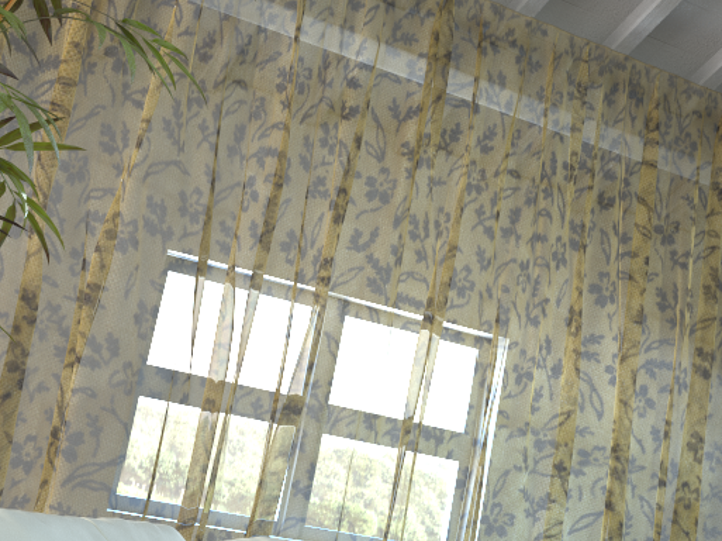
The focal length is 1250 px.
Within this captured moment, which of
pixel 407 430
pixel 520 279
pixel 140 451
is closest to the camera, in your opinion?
pixel 520 279

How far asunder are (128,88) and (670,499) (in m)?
5.16

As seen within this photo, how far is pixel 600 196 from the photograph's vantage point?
9969 mm

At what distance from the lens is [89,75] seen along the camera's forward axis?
9806 millimetres

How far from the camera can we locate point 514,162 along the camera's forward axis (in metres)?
9.63

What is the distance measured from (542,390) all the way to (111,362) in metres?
3.16

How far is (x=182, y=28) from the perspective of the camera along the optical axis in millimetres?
9767

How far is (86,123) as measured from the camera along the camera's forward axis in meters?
9.79

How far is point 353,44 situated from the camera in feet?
30.7

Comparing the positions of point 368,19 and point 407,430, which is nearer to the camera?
point 368,19

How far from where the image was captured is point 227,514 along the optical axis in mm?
9110

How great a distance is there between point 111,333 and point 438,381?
2.42m

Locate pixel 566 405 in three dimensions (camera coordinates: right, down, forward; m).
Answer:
(2.22, 1.44, 13.47)

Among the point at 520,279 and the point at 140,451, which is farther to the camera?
the point at 140,451

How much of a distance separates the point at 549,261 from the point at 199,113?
3.23 meters

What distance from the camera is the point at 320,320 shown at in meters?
13.8

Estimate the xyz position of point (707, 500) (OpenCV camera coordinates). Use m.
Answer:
(2.52, 1.67, 9.10)

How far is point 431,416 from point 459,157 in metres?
2.04

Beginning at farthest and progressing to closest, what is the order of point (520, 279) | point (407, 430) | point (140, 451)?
point (407, 430)
point (140, 451)
point (520, 279)

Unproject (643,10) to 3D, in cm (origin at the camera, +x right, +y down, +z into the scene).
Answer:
(102, -94, 441)

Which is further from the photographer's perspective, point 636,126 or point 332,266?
point 332,266

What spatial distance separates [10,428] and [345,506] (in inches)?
228

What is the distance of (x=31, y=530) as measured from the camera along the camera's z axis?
1264 mm
